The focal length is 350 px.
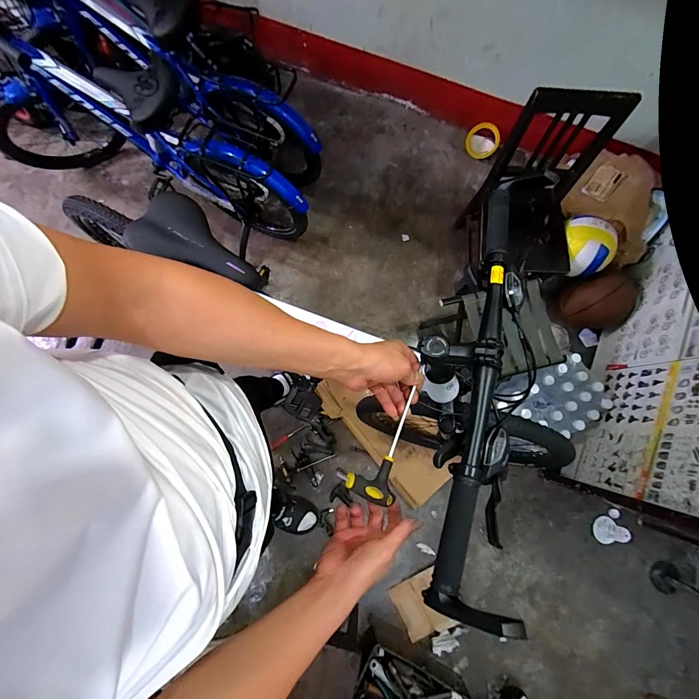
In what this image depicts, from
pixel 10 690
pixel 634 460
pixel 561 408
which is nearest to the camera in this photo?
pixel 10 690

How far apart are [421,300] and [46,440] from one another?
53.29 inches

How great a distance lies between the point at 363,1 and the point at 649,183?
1266 millimetres

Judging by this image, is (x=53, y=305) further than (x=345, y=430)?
No

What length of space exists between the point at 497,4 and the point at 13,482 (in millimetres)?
1625

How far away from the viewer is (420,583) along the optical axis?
1.260m

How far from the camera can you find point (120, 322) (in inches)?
11.30

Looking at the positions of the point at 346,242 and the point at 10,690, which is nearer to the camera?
the point at 10,690

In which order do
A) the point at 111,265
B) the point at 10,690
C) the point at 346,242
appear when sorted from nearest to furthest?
the point at 10,690 → the point at 111,265 → the point at 346,242

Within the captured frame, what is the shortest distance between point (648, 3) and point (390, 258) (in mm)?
1022

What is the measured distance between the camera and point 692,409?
2.974 feet

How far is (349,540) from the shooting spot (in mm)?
492

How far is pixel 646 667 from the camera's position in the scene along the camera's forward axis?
1239 millimetres

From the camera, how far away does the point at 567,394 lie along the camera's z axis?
1.178 meters

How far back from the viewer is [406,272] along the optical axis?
57.82 inches

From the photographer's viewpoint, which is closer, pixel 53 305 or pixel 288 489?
pixel 53 305

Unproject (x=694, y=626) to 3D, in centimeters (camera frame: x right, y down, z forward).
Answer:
(124.0, 99.8, 124.3)

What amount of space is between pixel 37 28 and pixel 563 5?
1690 mm

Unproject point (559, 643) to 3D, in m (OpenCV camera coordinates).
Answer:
(0.751, 1.054, 1.237)

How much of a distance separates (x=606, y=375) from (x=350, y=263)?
1069 mm

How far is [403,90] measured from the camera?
1.538 meters

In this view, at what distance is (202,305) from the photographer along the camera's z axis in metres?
0.327

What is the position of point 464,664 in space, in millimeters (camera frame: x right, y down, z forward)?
(413, 1129, 1239)
